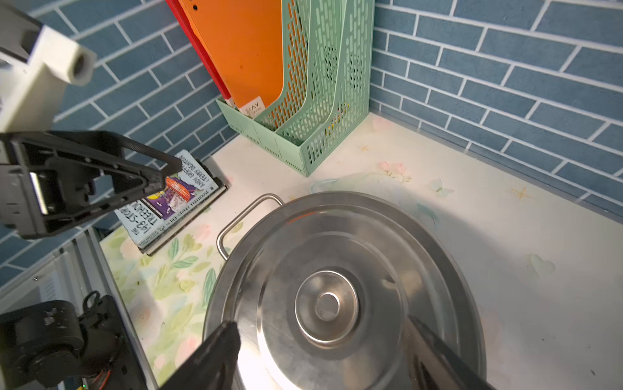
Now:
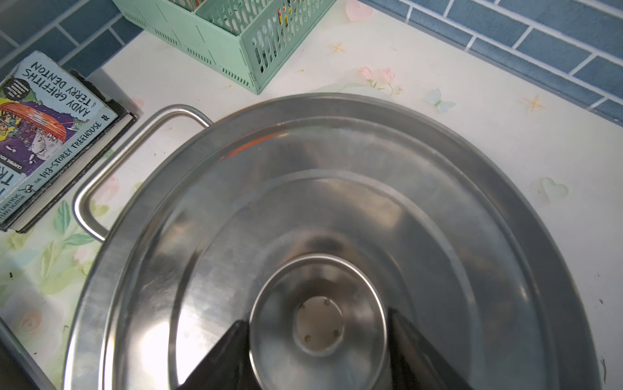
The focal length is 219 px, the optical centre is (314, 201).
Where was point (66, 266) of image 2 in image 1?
[170, 281]
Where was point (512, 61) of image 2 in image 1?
[504, 160]
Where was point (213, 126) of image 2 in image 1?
[284, 205]
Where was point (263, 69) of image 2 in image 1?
[312, 162]
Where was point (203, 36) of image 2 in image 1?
[277, 143]
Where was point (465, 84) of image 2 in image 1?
[463, 177]
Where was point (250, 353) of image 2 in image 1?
[296, 311]
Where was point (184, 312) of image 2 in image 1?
[265, 293]
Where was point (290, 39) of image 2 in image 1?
[331, 143]
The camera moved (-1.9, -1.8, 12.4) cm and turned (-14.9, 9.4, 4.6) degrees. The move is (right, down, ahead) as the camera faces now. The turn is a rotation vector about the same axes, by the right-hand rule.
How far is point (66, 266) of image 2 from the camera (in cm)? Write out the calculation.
In image 1: (170, 281)
Lens distortion: small
Without the rotation = (170, 281) rotated by (14.9, -9.4, -4.6) degrees = (130, 240)
Shift in x = 130 − 66 = 64 px
Pixels from centre = 130 − 314 = -184 px
Depth = (focal length × move right − pixels from centre × move ahead) / shift = (219 × (-1.9) − (-184) × 12.4) / 64 = (-416.1 − (-2281.6)) / 64 = 1865.5 / 64 = 29.1 cm
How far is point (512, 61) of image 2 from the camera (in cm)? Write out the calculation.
In image 1: (504, 160)
Lens distortion: small, but non-square pixels can throw off triangulation
Estimated depth ≈ 37.8 cm
